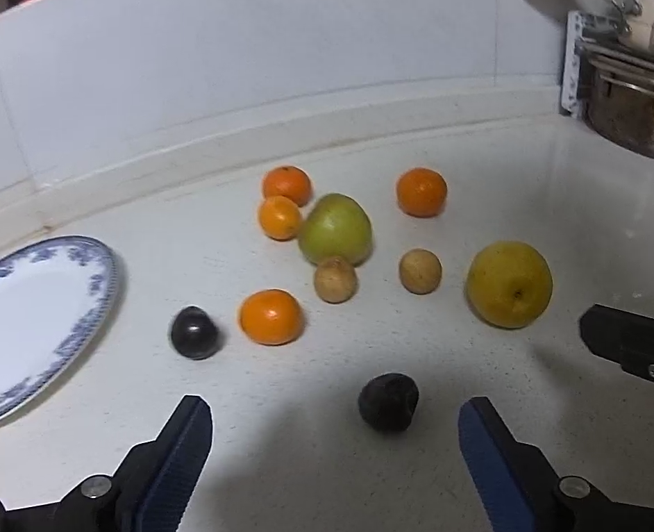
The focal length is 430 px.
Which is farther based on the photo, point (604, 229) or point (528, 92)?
point (528, 92)

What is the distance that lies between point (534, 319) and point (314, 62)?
1.165ft

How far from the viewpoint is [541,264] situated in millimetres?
211

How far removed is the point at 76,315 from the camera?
26.3 cm

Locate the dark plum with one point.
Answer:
[389, 402]

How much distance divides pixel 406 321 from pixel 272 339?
0.08m

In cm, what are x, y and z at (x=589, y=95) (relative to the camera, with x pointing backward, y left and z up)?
(-49.8, -37.7, 25.4)

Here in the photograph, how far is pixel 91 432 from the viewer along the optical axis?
0.19 m

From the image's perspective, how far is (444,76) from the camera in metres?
0.49

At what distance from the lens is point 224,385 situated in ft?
0.71

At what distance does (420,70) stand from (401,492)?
0.47 metres

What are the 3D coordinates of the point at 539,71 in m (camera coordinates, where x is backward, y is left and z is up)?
(-0.527, -0.309, 0.292)

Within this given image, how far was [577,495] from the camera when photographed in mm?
63

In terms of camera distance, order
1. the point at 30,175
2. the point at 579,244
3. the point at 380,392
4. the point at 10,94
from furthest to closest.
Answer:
the point at 30,175
the point at 10,94
the point at 579,244
the point at 380,392

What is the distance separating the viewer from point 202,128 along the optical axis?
0.43 metres

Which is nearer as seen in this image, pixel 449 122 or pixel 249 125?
pixel 249 125

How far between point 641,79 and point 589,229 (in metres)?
0.27

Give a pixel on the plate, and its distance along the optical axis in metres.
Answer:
(14,335), 0.257 metres

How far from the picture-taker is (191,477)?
89mm
